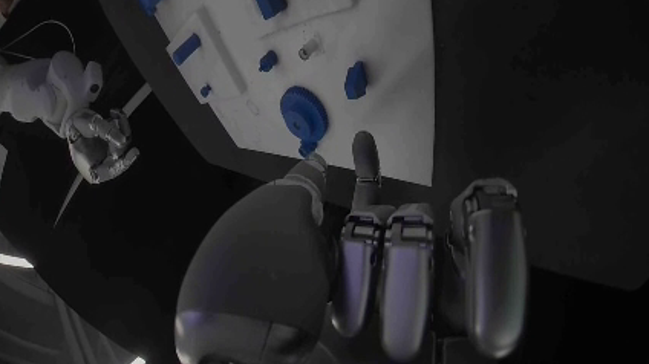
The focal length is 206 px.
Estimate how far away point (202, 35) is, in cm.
20.4
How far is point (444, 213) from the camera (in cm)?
23.4
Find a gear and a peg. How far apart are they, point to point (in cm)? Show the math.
Gear: pixel (303, 111), depth ≈ 21.8 cm
Peg: pixel (356, 83), depth ≈ 15.2 cm
Offset across the image ≈ 4.7 cm
Depth offset = 21.8 - 15.2 = 6.6 cm
Total distance = sqrt(offset across the image^2 + depth offset^2) = sqrt(4.7^2 + 6.6^2) = 8.1 cm
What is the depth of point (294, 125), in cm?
23.4
